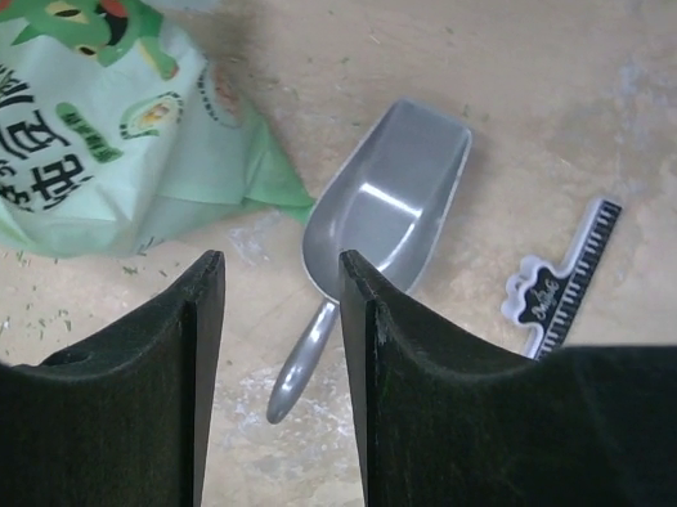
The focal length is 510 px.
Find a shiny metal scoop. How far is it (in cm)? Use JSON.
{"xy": [384, 207], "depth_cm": 36.0}
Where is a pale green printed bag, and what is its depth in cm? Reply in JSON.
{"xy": [58, 121], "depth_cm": 25.2}
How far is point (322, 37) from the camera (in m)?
0.369
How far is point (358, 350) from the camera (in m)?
0.106
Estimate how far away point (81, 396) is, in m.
0.047
